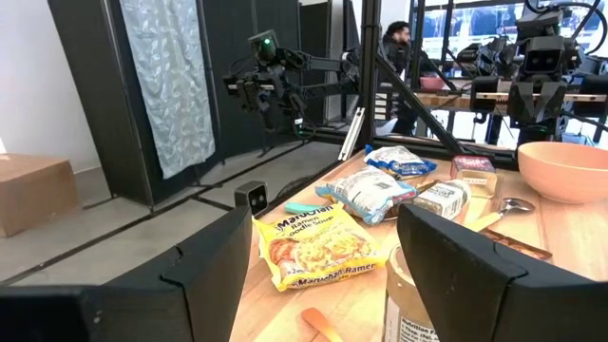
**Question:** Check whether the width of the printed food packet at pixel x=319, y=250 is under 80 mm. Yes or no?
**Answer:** no

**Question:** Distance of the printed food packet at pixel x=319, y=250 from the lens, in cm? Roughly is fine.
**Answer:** Depth: 34 cm.

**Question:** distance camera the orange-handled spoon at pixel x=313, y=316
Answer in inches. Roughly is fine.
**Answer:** Close to 12 in.

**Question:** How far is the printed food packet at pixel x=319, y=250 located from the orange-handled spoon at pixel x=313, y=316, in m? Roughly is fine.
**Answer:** The distance is about 0.07 m.

